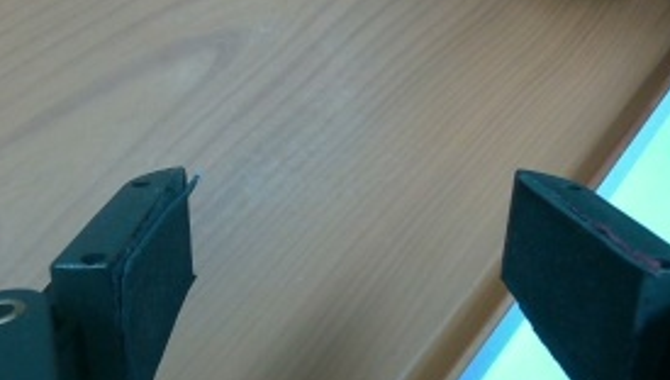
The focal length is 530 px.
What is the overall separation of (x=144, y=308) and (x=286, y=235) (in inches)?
3.26

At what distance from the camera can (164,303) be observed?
0.09 m

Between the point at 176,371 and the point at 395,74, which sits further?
the point at 395,74

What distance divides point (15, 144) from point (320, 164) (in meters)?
0.10

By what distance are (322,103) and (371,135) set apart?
0.02 meters

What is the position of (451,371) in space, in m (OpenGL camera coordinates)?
(0.030, -0.046, -0.139)

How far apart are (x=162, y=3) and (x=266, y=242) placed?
0.10 meters

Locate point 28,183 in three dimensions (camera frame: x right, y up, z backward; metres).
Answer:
(-0.094, 0.002, -0.154)

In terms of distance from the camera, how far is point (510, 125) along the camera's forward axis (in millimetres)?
183

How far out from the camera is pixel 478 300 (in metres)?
0.16

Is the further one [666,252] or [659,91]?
[659,91]

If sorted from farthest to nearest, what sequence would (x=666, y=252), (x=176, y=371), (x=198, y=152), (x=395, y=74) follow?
(x=395, y=74)
(x=198, y=152)
(x=176, y=371)
(x=666, y=252)

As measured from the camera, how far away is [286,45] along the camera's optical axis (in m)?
0.19

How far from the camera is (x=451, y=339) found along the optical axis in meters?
0.15

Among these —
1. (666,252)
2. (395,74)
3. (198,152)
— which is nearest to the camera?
(666,252)

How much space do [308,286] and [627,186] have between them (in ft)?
0.37

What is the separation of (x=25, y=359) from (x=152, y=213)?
0.03 m

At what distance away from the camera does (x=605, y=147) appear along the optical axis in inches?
7.18

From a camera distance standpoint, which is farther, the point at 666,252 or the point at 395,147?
the point at 395,147

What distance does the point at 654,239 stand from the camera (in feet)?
0.26

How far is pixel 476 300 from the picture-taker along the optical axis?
157mm

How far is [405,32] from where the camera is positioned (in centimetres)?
19.4

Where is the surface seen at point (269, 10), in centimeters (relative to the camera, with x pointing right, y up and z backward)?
(-2.4, 6.6, -19.1)
